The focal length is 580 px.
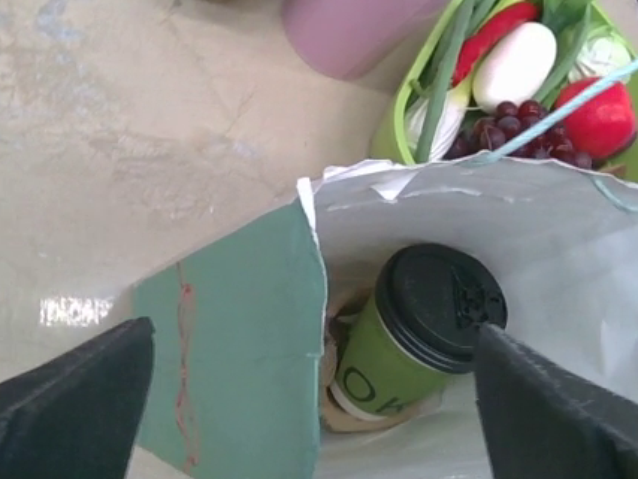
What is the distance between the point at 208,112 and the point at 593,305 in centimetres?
31.3

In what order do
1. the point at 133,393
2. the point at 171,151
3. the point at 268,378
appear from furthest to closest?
the point at 171,151 > the point at 268,378 > the point at 133,393

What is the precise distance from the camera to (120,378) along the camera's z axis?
12.7 cm

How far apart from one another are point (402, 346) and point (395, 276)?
4.3 cm

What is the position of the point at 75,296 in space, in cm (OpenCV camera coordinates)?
(-15.9, 3.7, 38.7)

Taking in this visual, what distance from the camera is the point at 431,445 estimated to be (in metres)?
0.343

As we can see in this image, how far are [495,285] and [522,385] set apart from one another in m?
0.280

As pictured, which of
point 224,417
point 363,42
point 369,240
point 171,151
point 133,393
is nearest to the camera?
point 133,393

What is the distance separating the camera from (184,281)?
29.2cm

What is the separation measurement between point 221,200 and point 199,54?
0.123m

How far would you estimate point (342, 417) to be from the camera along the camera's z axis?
415 mm

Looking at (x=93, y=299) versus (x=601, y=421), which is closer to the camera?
(x=601, y=421)

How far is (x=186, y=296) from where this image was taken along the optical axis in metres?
0.291

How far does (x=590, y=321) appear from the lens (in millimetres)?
321

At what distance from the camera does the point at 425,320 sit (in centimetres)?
34.0

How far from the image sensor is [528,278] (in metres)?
0.362

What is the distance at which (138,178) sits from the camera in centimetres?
42.5

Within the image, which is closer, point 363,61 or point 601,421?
point 601,421

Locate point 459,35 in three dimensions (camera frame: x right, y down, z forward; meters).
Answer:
(0.114, -0.166, 0.467)

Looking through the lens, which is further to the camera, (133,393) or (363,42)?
(363,42)

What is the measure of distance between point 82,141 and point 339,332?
225 millimetres

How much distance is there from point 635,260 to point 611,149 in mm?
303

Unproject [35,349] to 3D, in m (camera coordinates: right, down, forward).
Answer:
(-0.177, 0.069, 0.369)
